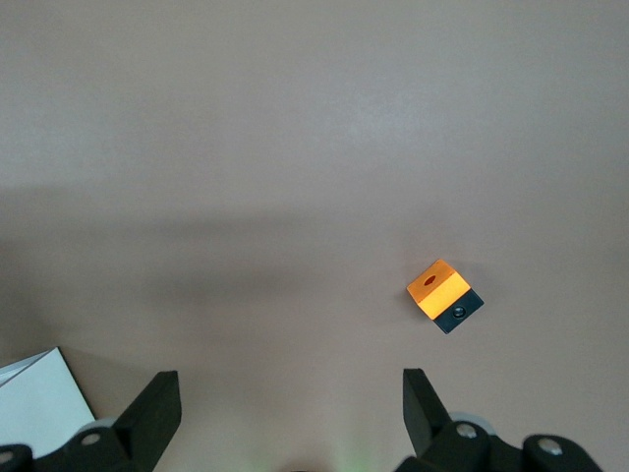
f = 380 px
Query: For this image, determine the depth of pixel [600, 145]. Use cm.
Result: 55.9 centimeters
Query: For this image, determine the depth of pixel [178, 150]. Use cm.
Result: 56.9 centimeters
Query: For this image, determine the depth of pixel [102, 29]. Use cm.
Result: 53.5 centimeters
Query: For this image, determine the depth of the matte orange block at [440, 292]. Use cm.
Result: 53.1 centimeters
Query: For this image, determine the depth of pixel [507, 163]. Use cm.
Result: 56.6 centimeters
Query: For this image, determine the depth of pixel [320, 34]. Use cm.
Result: 53.3 centimeters
